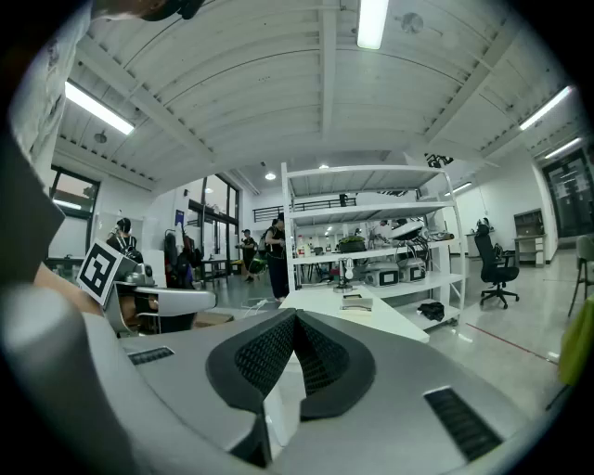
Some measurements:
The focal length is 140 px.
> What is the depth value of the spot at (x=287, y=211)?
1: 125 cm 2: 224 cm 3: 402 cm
1: 125 cm
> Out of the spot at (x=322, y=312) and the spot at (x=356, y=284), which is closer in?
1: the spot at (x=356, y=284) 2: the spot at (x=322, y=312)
2: the spot at (x=322, y=312)
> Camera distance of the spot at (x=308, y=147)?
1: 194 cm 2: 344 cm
1: 194 cm
